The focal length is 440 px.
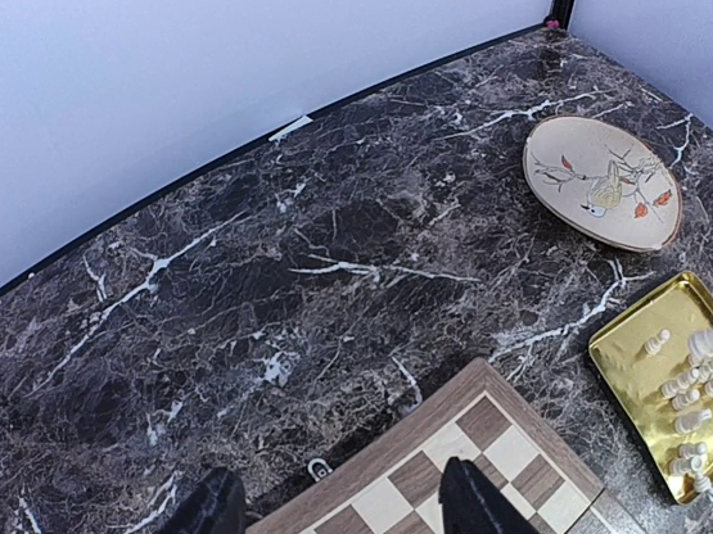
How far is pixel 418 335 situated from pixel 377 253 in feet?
0.291

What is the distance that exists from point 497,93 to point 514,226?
230 mm

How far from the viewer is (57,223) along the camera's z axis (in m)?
0.409

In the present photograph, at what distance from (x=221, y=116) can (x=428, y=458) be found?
0.406 meters

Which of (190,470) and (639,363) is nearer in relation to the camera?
(190,470)

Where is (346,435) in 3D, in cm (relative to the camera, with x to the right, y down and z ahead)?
(-0.7, 12.7, 31.7)

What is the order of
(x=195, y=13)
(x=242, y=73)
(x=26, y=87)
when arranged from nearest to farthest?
(x=26, y=87)
(x=195, y=13)
(x=242, y=73)

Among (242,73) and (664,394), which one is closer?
(664,394)

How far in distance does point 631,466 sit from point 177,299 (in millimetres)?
421

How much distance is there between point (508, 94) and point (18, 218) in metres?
0.616

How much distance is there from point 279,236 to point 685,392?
40.3cm

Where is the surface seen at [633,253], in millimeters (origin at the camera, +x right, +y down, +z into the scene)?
(288, -12, 397)

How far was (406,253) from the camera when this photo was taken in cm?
40.5

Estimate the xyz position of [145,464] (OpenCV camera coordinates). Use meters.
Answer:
(-0.166, 0.159, 0.301)

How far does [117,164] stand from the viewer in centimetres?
41.7

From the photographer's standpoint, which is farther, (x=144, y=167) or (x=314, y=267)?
(x=144, y=167)

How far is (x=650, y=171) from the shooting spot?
43.9 centimetres

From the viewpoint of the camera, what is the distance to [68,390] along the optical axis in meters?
0.332

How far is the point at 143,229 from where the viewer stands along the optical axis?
42.9cm

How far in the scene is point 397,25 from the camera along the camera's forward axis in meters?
0.519

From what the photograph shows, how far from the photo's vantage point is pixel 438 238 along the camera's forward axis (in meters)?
0.413

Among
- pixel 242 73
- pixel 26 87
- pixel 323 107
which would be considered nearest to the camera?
pixel 26 87

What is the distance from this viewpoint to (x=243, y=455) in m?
0.308
